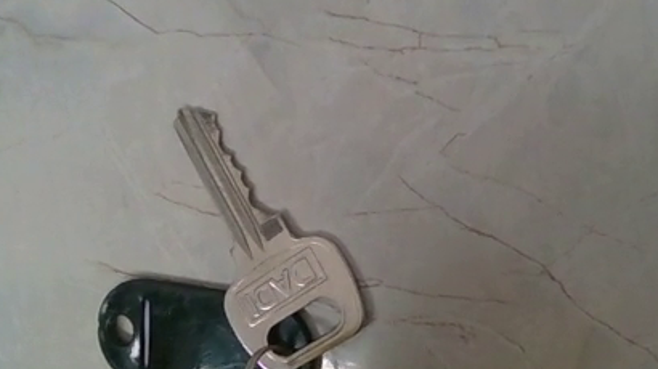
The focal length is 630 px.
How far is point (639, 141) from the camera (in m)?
0.093
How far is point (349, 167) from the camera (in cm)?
11.0
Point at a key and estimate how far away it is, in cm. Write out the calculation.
Location: (292, 271)
Endpoints: (196, 108), (320, 355)
Size in pixels = √((320 - 196)² + (355 - 108)²) = 276 px
True size ≈ 5.2 cm
Depth = focal length · true size / size in pixels = 630 · 5.2 / 276 = 11.9 cm
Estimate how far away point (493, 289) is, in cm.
10.2
